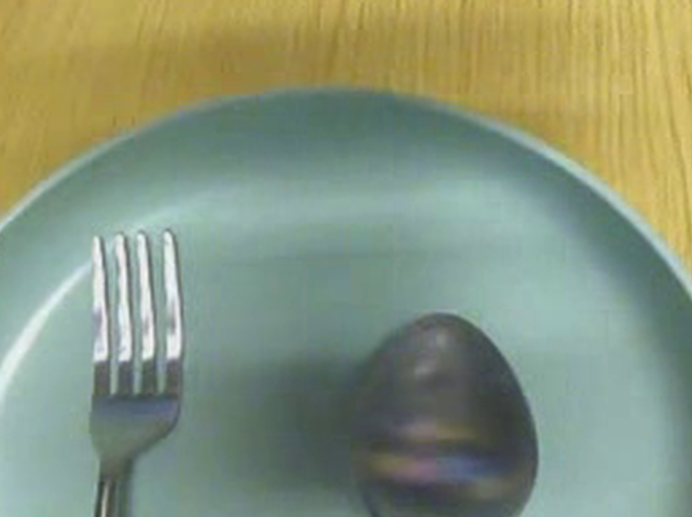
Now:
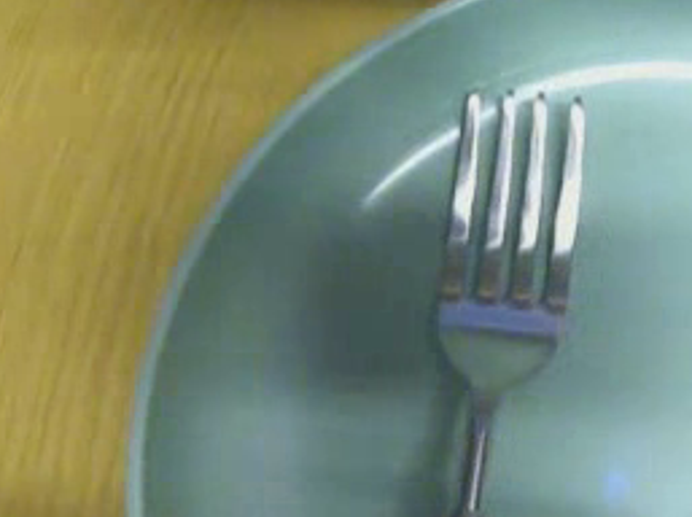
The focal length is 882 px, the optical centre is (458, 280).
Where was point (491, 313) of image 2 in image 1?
[125, 409]
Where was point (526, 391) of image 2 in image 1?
[150, 466]
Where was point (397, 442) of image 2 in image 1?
[79, 514]
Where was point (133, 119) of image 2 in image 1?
out of view
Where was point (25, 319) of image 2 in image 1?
out of view
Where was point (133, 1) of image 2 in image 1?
out of view
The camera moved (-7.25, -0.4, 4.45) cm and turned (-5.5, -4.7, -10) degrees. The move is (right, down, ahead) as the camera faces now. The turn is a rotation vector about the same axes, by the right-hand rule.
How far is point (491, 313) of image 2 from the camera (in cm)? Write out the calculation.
In image 1: (125, 409)
Lens distortion: too large to triangulate
Estimated depth ~ 16.6 cm
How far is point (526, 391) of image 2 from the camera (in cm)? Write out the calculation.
In image 1: (150, 466)
Lens distortion: too large to triangulate
Estimated depth ~ 16.4 cm
